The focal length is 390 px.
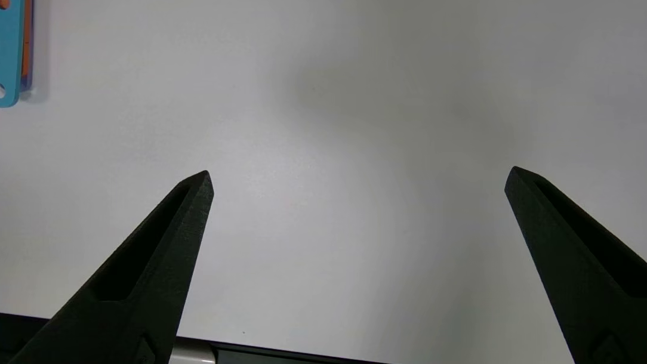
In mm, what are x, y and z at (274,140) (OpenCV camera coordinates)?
(-32, -27, 256)

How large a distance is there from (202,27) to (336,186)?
0.129 m

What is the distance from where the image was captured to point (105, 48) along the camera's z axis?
0.240 m

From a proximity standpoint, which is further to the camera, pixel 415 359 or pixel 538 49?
pixel 415 359

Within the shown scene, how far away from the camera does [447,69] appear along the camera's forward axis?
25.0cm

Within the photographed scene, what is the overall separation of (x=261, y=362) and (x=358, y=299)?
6.19 inches

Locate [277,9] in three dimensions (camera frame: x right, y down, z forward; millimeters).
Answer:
(-28, -104, 239)

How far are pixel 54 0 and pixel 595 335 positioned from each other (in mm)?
300

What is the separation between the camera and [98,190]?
260mm

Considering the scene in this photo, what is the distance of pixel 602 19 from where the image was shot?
247 millimetres

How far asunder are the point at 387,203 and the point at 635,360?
0.650ft

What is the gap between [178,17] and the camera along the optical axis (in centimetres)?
23.8

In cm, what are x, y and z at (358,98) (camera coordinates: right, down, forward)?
(2.2, -5.3, 25.2)

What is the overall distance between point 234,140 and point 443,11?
0.154 meters

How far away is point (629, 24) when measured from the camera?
0.248 m

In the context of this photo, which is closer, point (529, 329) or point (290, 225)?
point (290, 225)

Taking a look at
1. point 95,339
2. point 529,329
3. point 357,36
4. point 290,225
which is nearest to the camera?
point 95,339

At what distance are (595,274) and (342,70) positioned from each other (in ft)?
0.638

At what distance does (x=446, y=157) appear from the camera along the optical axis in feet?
0.861

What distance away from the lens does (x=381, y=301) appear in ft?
0.938

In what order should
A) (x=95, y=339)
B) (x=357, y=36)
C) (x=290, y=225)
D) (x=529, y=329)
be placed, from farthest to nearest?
1. (x=529, y=329)
2. (x=290, y=225)
3. (x=357, y=36)
4. (x=95, y=339)

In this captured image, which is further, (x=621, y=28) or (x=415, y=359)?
(x=415, y=359)

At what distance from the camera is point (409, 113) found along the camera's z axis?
25.5 centimetres
